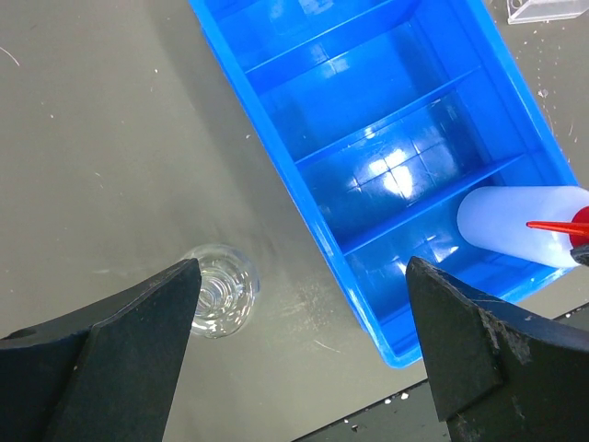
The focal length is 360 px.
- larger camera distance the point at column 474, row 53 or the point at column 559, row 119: the point at column 559, row 119
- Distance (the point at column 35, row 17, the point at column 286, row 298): 0.354 m
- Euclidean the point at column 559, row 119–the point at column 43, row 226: 0.517 m
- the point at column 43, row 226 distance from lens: 0.329 m
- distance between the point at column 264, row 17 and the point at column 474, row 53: 0.194 m
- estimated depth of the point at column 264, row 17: 0.344 m
